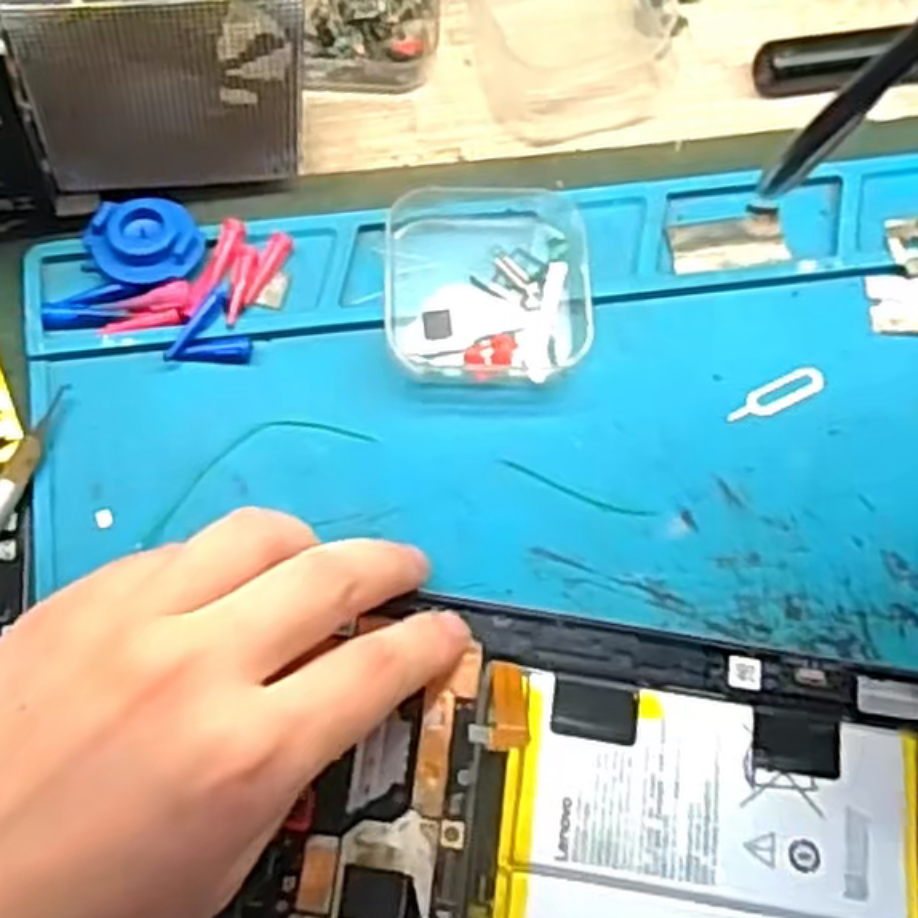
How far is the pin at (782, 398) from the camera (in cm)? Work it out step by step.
Opposite edges: (727, 421), (823, 373)
Physical size ≈ 3.3 cm
Apparent size = √((823 - 727)² + (421 - 373)²) = 107 px
Focal length ≈ 1080 px
Distance = focal length · physical size / apparent size = 1080 · 3.3 / 107 = 33.3 cm
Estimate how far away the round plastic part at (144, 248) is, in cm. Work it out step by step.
Opposite edges: (82, 240), (206, 240)
Physical size ≈ 4.0 cm
Apparent size = 206 - 82 = 124 px
Distance = focal length · physical size / apparent size = 1080 · 4.0 / 124 = 34.8 cm
